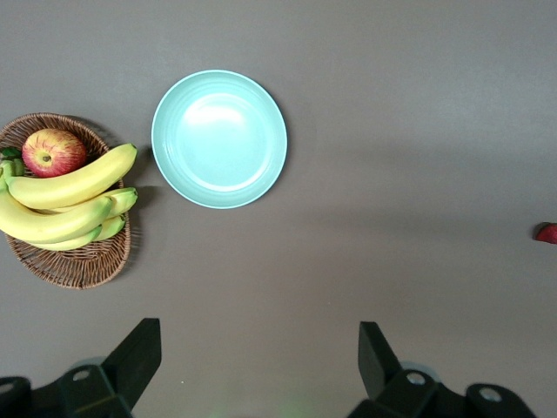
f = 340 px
Question: How far away from the fingertips is the plate seen at x=219, y=131?
Answer: Approximately 39.4 cm.

